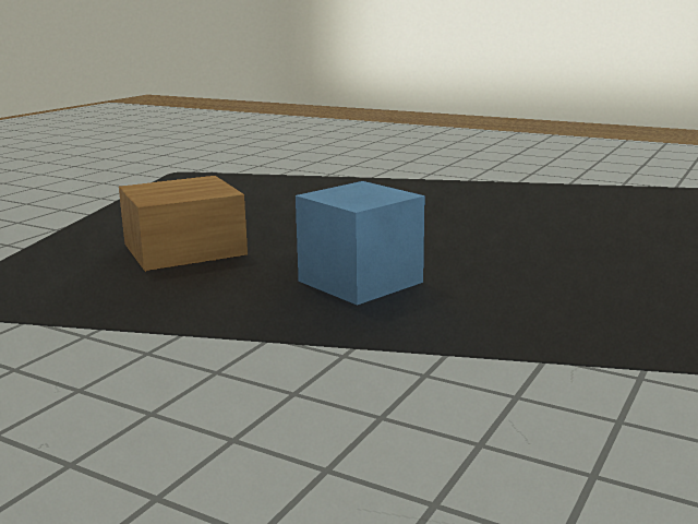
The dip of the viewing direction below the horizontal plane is 19 deg.
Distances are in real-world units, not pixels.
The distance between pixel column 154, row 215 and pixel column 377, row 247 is 129 mm.
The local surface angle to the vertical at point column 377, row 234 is 0 deg.
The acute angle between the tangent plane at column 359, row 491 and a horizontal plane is 0 deg.
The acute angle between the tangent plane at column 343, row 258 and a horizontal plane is 90 deg.
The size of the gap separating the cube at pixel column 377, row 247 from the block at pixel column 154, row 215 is 55 mm.
